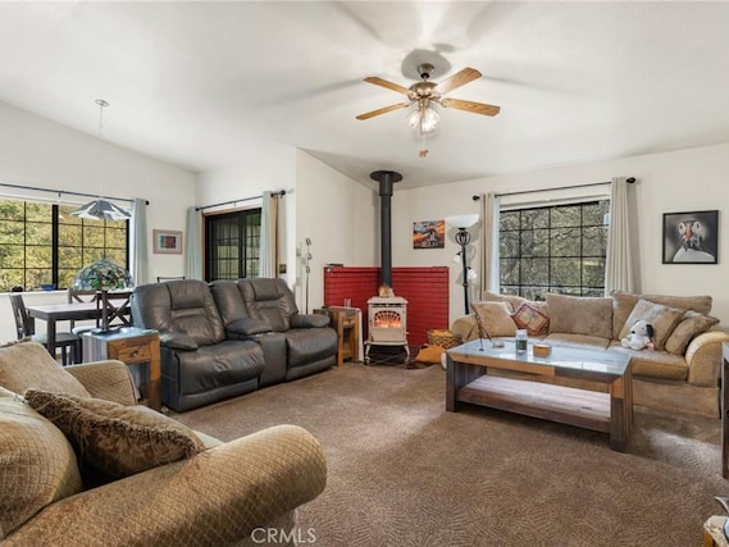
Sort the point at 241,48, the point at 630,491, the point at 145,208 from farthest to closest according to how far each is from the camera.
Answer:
the point at 145,208 → the point at 241,48 → the point at 630,491

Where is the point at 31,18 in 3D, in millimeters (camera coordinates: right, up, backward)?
(-2598, 1987, -3021)

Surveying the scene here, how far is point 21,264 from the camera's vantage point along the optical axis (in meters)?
4.95

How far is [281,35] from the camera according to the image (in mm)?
2818

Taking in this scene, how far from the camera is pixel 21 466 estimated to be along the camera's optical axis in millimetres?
736

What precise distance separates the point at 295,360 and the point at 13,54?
3.86 meters

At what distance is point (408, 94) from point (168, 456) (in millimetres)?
2696

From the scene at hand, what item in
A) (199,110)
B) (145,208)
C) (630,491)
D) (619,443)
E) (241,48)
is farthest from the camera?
(145,208)

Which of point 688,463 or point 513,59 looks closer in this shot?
point 688,463

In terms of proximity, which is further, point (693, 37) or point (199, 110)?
point (199, 110)

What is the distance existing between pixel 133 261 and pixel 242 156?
7.38 feet

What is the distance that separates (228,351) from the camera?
334cm

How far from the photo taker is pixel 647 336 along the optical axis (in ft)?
11.5

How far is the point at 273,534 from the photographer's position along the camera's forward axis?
1108 millimetres

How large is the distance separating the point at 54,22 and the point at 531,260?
17.5 ft

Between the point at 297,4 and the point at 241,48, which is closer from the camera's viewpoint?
the point at 297,4

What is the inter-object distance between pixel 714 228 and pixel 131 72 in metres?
5.76

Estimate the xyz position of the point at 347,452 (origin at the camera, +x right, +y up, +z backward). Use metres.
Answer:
(-0.10, -1.10, -2.41)

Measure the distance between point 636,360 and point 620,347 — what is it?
37 centimetres

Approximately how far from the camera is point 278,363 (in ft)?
12.3

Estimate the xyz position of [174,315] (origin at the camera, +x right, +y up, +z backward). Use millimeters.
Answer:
(-1752, -391, -3601)

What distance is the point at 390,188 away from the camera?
17.7 feet

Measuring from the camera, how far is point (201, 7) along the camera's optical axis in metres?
2.62
